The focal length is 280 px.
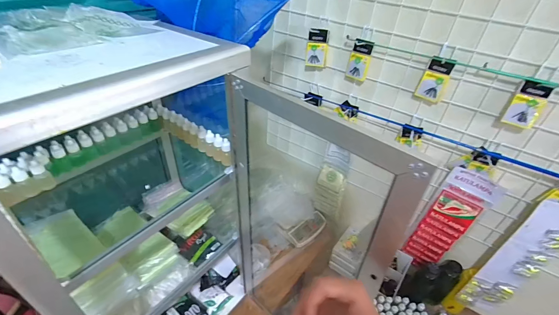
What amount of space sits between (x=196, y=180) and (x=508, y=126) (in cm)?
76.3

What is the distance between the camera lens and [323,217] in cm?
101.3

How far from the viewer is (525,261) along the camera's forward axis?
2.242ft

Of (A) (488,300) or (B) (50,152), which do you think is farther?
(A) (488,300)

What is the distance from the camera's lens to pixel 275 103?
36.4 cm

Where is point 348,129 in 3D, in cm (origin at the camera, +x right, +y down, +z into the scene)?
(7.5, -3.1, 30.4)

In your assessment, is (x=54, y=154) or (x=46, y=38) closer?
(x=46, y=38)

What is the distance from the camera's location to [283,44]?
2.644 ft

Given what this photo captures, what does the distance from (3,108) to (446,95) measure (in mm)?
740

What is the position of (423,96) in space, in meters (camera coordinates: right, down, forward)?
(0.341, -0.144, 0.660)

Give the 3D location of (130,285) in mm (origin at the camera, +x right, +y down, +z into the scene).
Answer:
(-282, 242, 529)

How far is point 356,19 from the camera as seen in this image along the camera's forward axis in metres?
0.67

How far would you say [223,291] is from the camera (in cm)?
75.9

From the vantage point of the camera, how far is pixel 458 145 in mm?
653

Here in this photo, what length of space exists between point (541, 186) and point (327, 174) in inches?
20.35

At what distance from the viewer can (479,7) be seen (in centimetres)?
54.4

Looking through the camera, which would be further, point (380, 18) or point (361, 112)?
point (361, 112)

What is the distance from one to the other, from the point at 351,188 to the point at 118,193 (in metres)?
0.67

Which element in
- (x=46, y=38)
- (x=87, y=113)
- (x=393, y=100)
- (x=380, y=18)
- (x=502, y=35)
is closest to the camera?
(x=87, y=113)

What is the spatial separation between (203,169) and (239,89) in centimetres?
46.4

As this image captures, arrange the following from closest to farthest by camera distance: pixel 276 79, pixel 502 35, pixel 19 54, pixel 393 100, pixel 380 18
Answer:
pixel 19 54, pixel 502 35, pixel 380 18, pixel 393 100, pixel 276 79

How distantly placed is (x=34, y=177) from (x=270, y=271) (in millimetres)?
614

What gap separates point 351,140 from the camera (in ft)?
1.01
